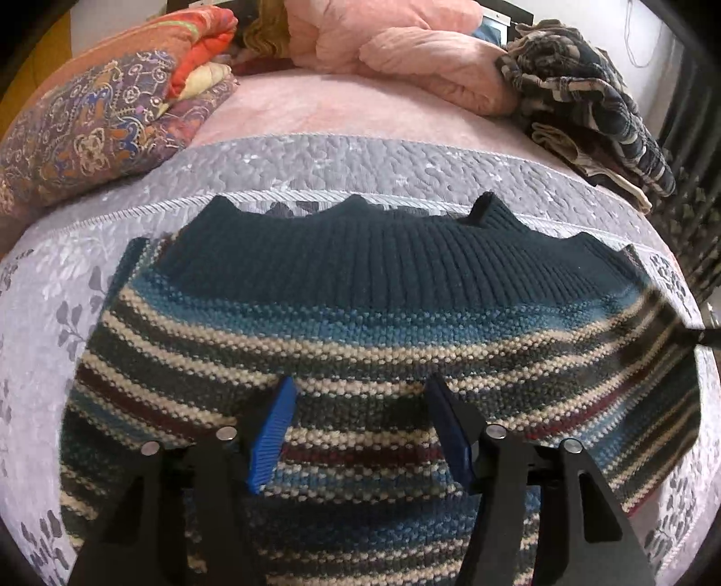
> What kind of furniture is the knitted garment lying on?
A bed
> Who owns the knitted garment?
The photo doesn't show who owns the knitted garment, so I can't tell.
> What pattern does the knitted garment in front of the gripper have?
Horizontal stripes
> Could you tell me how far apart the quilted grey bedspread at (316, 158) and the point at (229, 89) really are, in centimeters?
43.3
